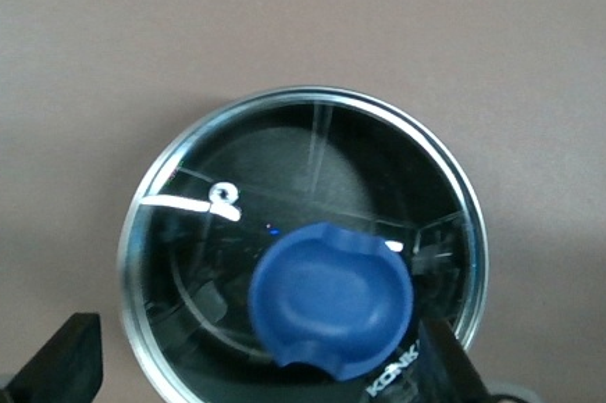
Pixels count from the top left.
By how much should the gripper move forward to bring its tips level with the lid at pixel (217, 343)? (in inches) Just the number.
4.9
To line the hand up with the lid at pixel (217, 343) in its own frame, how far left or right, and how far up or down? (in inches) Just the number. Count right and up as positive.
(-1.3, -2.3)
